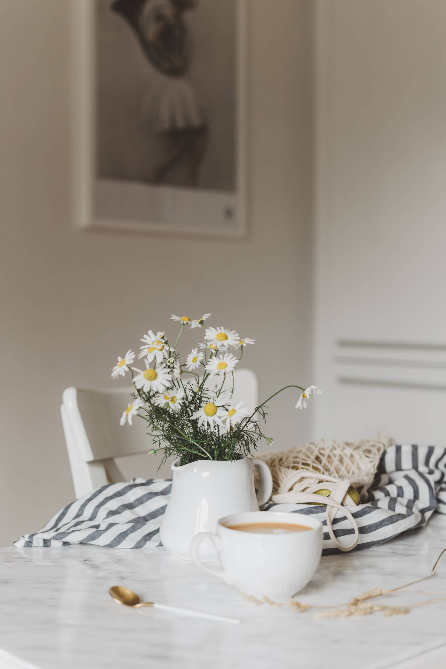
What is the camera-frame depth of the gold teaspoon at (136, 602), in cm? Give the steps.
Edge pixels: (109, 587), (237, 624)
Real span parallel to the image plane ≈ 11.8 cm
Apparent span = √((237 - 109)² + (624 - 587)²) = 133 px
Focal length ≈ 700 px
Depth = focal length · real span / apparent span = 700 · 11.8 / 133 = 62.1 cm
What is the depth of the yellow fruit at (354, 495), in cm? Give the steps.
Edge pixels: (348, 487), (360, 503)
Real span parallel to the image plane ≈ 2.4 cm
Apparent span = √((360 - 348)² + (503 - 487)²) = 20 px
Depth = focal length · real span / apparent span = 700 · 2.4 / 20 = 84.0 cm
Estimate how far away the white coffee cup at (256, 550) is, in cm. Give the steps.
Edge pixels: (190, 552), (322, 552)
Real span parallel to the image plane ≈ 11.5 cm
Apparent span = 322 - 190 = 132 px
Depth = focal length · real span / apparent span = 700 · 11.5 / 132 = 61.0 cm
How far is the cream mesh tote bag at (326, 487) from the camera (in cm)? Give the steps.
Edge pixels: (261, 456), (381, 456)
Real span parallel to the image plane ≈ 15.4 cm
Apparent span = 381 - 261 = 120 px
Depth = focal length · real span / apparent span = 700 · 15.4 / 120 = 89.8 cm
